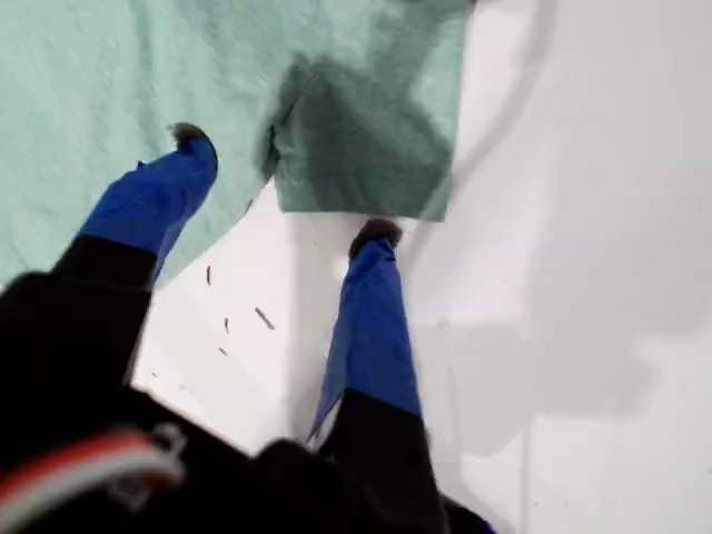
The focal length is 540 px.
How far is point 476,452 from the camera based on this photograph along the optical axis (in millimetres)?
288

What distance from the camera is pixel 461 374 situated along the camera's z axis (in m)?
0.272

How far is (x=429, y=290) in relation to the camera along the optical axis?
260 millimetres

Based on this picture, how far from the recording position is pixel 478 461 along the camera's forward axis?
29.0 cm
